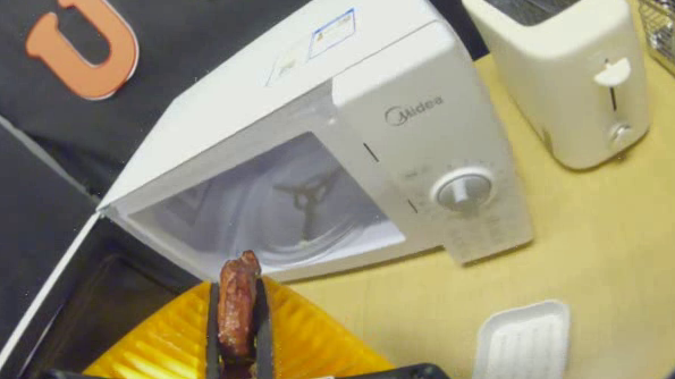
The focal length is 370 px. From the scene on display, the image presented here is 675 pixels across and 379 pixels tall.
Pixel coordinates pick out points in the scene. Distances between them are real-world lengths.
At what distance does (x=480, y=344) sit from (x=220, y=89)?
1.265ft

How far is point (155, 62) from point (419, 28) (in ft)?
2.20

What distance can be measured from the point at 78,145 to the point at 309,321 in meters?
1.02

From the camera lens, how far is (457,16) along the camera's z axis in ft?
1.88

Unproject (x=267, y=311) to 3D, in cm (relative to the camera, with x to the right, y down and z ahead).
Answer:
(-2.2, 4.9, 12.0)

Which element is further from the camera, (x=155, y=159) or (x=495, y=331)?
(x=155, y=159)

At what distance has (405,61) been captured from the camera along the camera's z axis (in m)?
0.17

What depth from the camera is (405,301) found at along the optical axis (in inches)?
14.53

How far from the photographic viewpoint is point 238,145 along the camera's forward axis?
0.26 m

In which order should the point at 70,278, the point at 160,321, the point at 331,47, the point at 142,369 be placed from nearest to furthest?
the point at 142,369 < the point at 160,321 < the point at 331,47 < the point at 70,278

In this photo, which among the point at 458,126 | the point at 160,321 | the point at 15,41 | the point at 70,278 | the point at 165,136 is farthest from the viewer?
the point at 15,41

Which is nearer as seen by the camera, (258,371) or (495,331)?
(258,371)

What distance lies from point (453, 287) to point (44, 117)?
107.2 cm

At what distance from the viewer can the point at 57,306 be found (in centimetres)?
26.6

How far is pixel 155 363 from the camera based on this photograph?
0.08 metres

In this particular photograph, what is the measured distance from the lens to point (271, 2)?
1.870 feet

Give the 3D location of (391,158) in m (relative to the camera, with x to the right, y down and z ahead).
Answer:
(0.034, -0.020, 0.222)

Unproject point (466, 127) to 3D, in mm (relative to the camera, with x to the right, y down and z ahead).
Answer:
(76, -36, 198)

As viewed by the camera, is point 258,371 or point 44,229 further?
point 44,229

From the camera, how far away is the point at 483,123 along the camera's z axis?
0.640ft

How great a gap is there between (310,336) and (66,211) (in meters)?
0.96

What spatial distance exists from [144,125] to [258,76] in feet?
2.01

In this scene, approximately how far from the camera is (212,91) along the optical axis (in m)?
0.38
